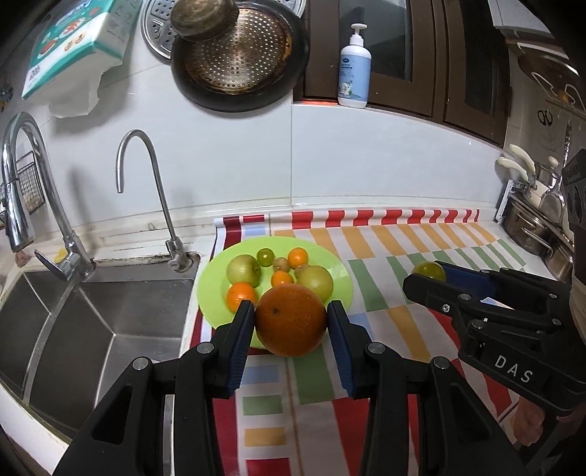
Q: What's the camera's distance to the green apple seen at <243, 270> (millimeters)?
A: 294 mm.
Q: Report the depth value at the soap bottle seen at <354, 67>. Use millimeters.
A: 299 mm.
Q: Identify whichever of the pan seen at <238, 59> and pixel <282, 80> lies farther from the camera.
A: Pixel <282, 80>.
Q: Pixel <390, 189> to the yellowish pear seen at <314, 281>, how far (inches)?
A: 12.5 in.
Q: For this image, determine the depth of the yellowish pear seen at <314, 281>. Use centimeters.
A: 28.1 cm.
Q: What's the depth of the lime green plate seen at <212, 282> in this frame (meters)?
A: 0.310 m.
